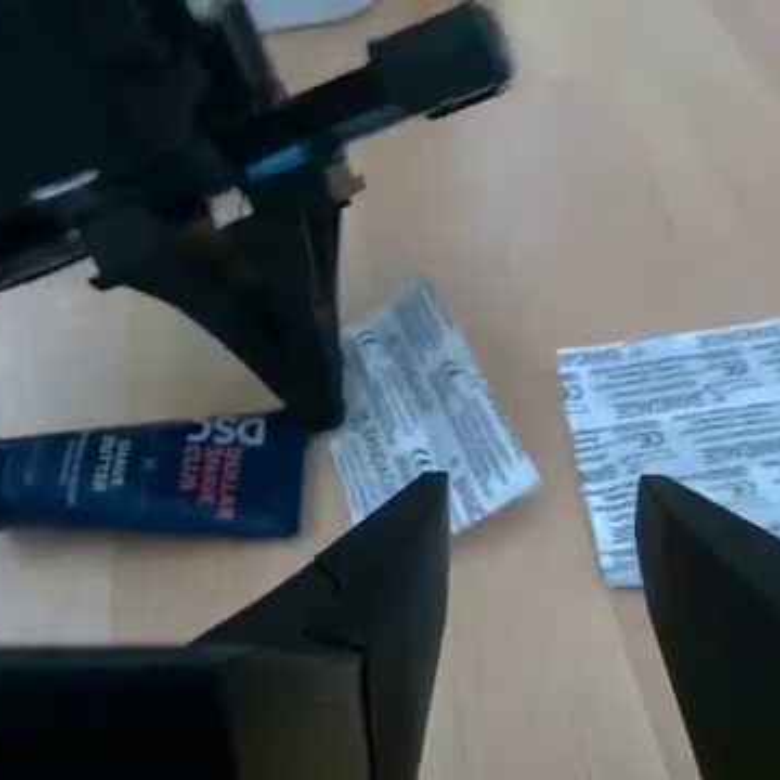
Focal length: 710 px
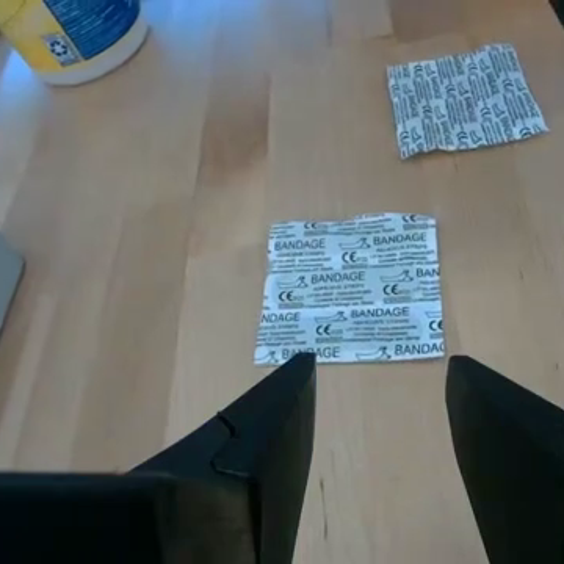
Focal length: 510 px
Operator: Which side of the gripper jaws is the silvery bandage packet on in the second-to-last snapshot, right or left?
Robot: right
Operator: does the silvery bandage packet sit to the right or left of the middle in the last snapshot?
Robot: right
